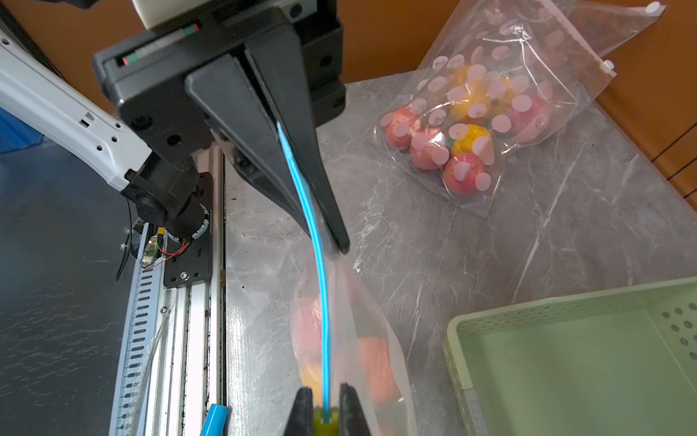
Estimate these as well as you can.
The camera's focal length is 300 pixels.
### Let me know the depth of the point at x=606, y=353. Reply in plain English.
From where the picture was taken, the point at x=606, y=353 is about 0.387 m away.

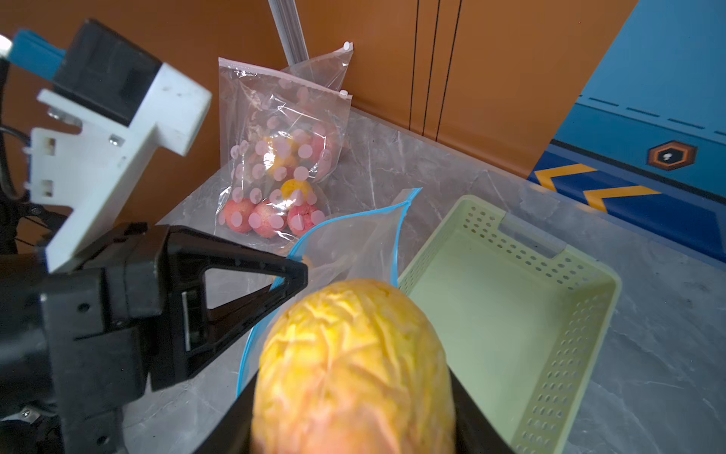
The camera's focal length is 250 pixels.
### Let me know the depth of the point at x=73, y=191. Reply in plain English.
From where the picture was taken, the point at x=73, y=191 is about 0.105 m away.

